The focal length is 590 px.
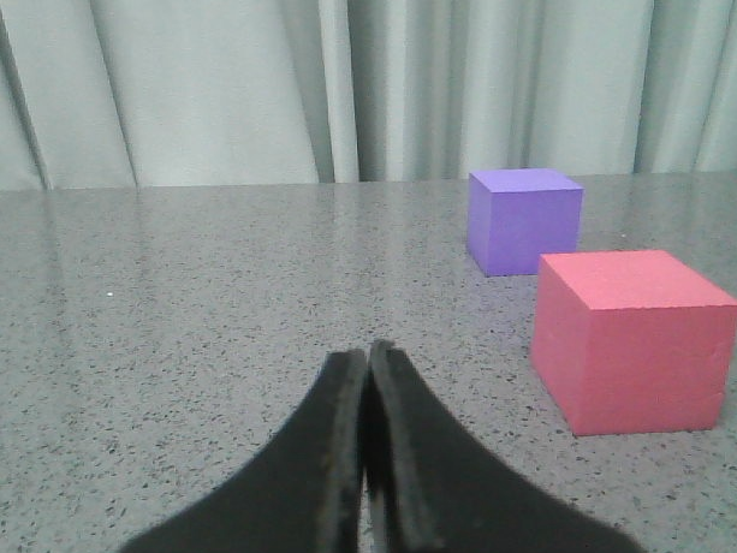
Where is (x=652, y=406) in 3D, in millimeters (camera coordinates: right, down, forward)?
(116, 53, 245)

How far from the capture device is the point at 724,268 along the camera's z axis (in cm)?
40.9

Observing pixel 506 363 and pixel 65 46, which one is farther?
pixel 65 46

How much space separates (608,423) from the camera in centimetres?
24.8

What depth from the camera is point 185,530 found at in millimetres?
60

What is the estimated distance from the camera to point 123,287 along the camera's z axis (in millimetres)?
395

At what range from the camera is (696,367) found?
9.39 inches

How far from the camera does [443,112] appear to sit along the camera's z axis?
0.65 metres

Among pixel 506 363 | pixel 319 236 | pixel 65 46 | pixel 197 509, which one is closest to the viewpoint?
pixel 197 509

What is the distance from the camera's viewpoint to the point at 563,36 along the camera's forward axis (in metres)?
0.63

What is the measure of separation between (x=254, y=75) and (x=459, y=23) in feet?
0.72

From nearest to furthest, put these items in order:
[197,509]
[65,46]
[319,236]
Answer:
[197,509]
[319,236]
[65,46]

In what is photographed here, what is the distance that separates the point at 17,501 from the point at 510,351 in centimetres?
22.7

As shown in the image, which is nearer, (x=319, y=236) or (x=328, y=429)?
(x=328, y=429)

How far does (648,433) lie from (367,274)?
20.8cm

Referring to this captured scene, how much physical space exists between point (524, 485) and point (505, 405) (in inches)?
8.02

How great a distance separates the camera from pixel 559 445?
244mm

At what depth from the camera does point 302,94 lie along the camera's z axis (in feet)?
2.04

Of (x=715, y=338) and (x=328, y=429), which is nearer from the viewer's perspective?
(x=328, y=429)

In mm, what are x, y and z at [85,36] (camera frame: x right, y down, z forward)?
(-276, -234, 570)

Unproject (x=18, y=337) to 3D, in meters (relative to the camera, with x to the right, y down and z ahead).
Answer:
(-0.197, 0.034, 0.336)

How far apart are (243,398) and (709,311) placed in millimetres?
200

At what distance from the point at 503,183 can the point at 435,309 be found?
10.6 centimetres
